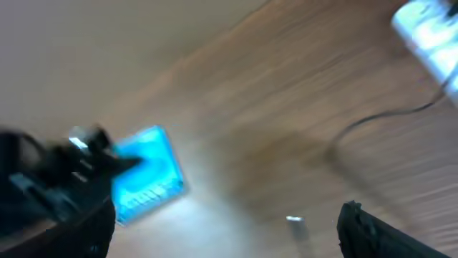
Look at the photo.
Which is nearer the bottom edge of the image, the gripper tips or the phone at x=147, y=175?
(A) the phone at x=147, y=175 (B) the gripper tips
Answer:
(B)
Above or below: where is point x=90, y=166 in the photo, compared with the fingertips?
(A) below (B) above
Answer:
(B)
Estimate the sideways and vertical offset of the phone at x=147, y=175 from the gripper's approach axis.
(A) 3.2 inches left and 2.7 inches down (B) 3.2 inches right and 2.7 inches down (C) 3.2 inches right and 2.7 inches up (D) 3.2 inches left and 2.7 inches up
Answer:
(A)
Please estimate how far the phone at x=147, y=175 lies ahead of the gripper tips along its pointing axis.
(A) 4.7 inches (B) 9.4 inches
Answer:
(A)
